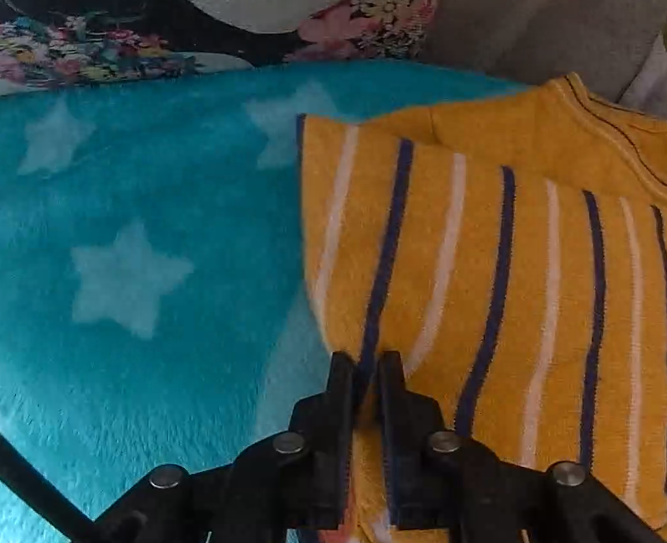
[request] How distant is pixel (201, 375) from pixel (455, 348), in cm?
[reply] The distance is about 8.7 cm.
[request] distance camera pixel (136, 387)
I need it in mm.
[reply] Estimated at 130 mm.
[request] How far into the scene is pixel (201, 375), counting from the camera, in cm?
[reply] About 13.3 cm from the camera.
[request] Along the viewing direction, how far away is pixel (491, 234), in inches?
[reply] 5.1 in from the camera.
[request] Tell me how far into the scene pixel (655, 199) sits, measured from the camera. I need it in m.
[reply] Roughly 0.149 m.
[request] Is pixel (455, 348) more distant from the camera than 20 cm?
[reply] no
